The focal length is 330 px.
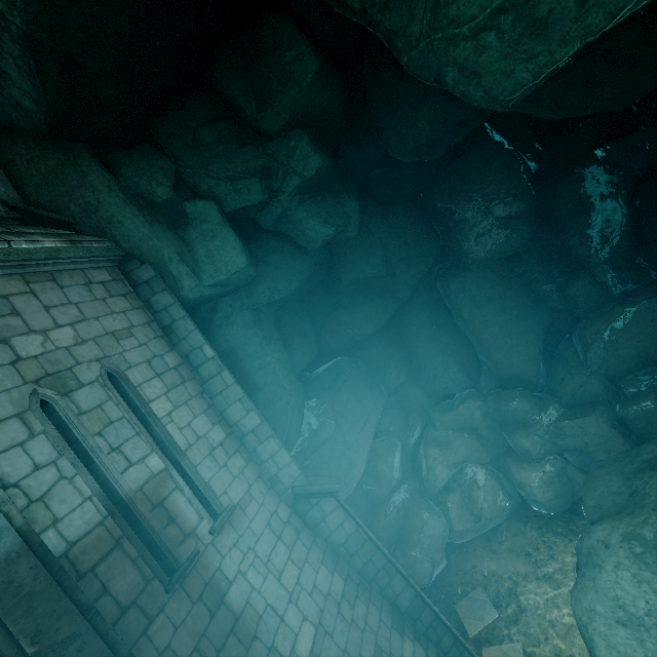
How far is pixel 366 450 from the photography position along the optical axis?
11.8 meters

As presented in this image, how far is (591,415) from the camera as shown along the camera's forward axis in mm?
11508

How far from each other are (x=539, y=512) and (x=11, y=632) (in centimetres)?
1504

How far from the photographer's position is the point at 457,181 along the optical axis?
41.1ft

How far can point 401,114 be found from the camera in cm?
812

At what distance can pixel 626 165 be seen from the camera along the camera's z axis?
10789 mm

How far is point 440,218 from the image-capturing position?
13055 mm

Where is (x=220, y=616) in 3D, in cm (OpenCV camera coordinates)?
(-150, 399, 455)

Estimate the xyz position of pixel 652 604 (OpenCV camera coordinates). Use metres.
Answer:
(3.87, 3.29, 3.93)

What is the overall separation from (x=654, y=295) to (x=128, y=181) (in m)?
15.4

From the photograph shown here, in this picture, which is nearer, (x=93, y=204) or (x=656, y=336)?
(x=93, y=204)

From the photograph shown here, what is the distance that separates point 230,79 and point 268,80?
0.82 meters

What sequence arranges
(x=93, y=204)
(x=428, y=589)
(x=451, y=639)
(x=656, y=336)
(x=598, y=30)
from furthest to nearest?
(x=428, y=589)
(x=656, y=336)
(x=451, y=639)
(x=93, y=204)
(x=598, y=30)

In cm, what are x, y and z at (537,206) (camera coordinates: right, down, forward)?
(774, -451, 1217)

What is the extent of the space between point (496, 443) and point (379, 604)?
9299 millimetres

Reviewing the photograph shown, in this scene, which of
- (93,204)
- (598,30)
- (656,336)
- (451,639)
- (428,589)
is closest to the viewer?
(598,30)

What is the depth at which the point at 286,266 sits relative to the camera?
8938mm

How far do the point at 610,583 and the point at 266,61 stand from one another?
1014 centimetres

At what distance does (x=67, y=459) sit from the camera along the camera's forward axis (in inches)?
163

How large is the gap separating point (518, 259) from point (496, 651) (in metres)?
12.6

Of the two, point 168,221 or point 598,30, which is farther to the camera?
point 168,221

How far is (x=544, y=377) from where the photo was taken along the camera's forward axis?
45.3 ft

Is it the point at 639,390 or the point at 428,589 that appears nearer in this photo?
the point at 639,390
